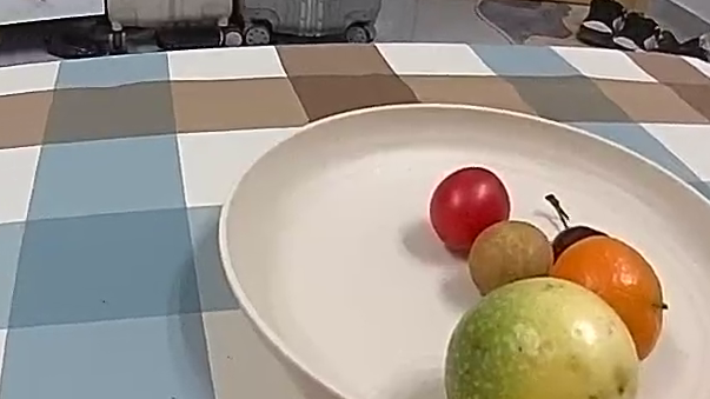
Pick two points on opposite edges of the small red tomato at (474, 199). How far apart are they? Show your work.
True size ≈ 3.0 cm
Opposite edges: (435, 232), (500, 179)
Apparent size = sqrt((500 - 435)^2 + (232 - 179)^2) = 84 px
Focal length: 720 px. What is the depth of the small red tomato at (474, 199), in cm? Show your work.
Distance = focal length * true size / apparent size = 720 * 3.0 / 84 = 25.7 cm
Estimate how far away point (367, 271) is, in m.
0.25
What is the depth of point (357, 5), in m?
1.61
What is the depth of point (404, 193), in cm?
28.5
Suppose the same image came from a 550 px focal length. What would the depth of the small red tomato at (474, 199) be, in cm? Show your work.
Distance = focal length * true size / apparent size = 550 * 3.0 / 84 = 19.6 cm
